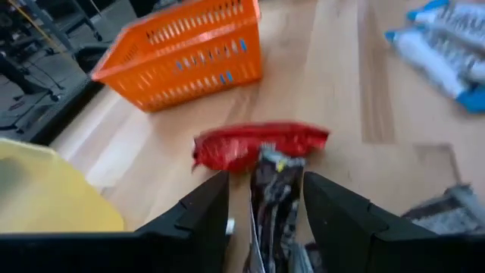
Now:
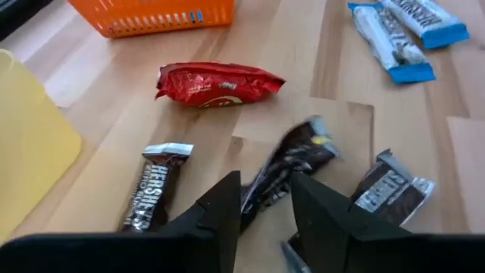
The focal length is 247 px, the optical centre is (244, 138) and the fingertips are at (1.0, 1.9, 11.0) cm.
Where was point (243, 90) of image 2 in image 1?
[284, 150]
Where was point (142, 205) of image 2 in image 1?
out of view
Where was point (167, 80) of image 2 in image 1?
[202, 150]
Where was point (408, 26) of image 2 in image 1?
[468, 43]
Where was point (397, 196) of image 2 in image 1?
out of view
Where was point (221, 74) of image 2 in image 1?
[257, 136]
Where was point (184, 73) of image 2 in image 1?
[218, 140]
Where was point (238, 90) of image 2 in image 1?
[278, 150]
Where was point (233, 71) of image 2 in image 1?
[269, 131]
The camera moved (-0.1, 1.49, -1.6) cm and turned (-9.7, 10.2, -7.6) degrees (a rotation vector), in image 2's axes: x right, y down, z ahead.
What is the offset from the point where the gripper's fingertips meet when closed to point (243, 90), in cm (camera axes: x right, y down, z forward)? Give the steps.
Same point in image 1: (284, 150)
Lens distortion: small
Without the rotation = (284, 150) rotated by (9.7, -10.2, 7.6) degrees = (241, 110)
Disparity in y = 110 - 90 = 20 px
Pixels from centre = 110 - 138 = -28 px
Depth = (focal length · move down - pixels from centre · move ahead) / disparity = (247 · 1.49 - (-28) · (-1.6)) / 20 = (368.03 - 44.8) / 20 = 323.23 / 20 = 16.2 cm
Right of the camera = (x - centre x) · depth / focal length = (243 - 244) · 16.2 / 247 = -0.1 cm
Down from the camera = (y - centre y) · depth / focal length = (90 - 138) · 16.2 / 247 = -3.1 cm
From the fingertips = (right, down, depth) - fingertips = (-0.1, -3.1, 16.2) - (1.0, 1.9, 11.0) = (-1.1, -5.0, 5.2) cm
If I closed now, would that point be between the fingertips? no
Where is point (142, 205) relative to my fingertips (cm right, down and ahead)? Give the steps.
Same point in image 1: out of view, so can't triangulate
Depth by eye ≈ 12.8 cm
Right of the camera = (x - centre x) · depth / focal length = (142 - 244) · 12.8 / 247 = -5.3 cm
Down from the camera = (y - centre y) · depth / focal length = (205 - 138) · 12.8 / 247 = 3.5 cm
From the fingertips = (right, down, depth) - fingertips = (-5.3, 3.5, 12.8) - (1.0, 1.9, 11.0) = (-6.3, 1.6, 1.8) cm
If I closed now, would that point be between the fingertips? no
